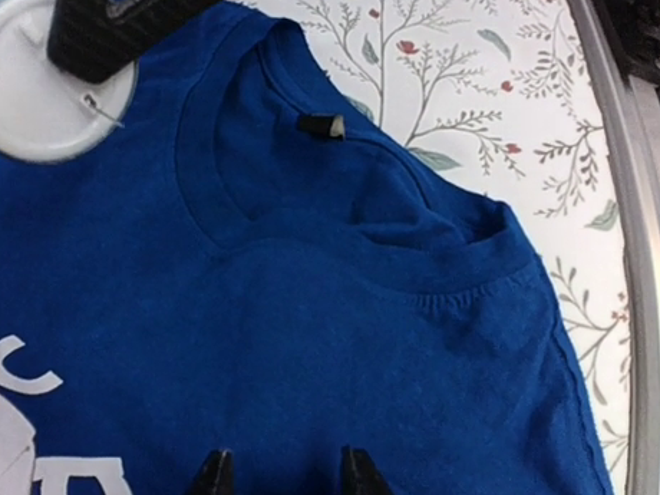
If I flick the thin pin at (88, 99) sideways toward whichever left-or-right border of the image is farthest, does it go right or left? right
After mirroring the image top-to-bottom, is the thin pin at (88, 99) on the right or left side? left
